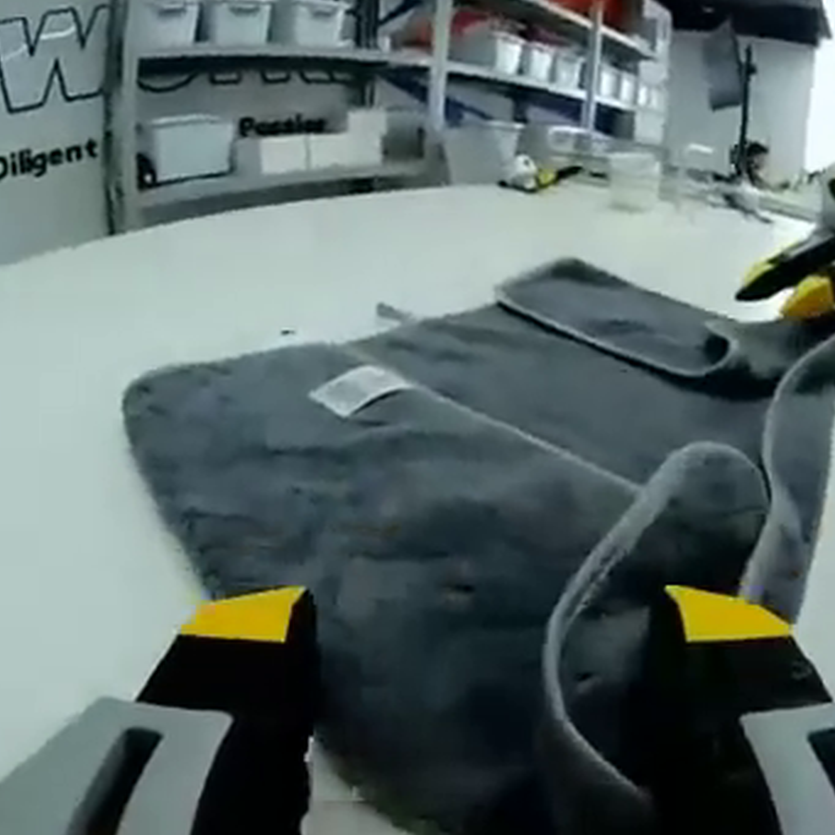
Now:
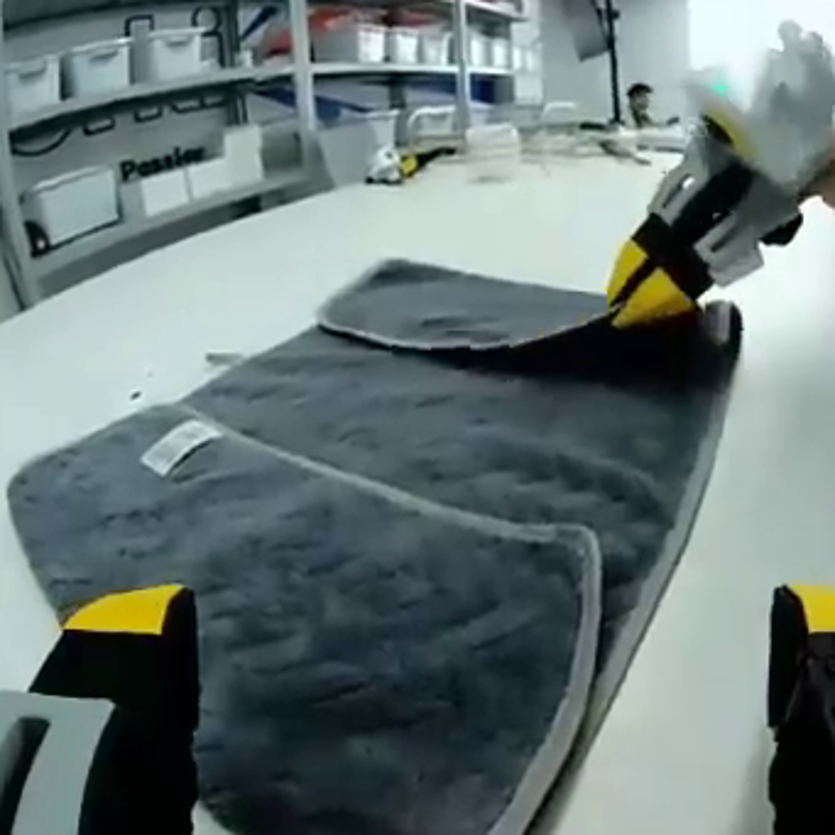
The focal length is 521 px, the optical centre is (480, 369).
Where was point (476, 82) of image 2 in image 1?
[599, 111]
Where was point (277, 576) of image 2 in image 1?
[512, 546]
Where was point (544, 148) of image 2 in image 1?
[677, 188]
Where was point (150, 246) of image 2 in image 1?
[256, 205]
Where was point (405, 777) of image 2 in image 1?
hidden
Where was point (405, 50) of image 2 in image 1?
[539, 66]
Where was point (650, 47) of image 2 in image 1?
[772, 109]
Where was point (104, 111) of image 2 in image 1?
[234, 63]
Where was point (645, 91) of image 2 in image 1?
[760, 152]
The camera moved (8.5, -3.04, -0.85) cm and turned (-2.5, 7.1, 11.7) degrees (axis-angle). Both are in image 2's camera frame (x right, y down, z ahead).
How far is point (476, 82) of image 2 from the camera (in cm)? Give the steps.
In image 1: (599, 111)
Lens distortion: too large to triangulate
Estimated depth ~ 429.6 cm
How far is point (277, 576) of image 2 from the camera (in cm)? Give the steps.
In image 1: (512, 546)
Lens distortion: too large to triangulate
Estimated depth ~ 19.3 cm
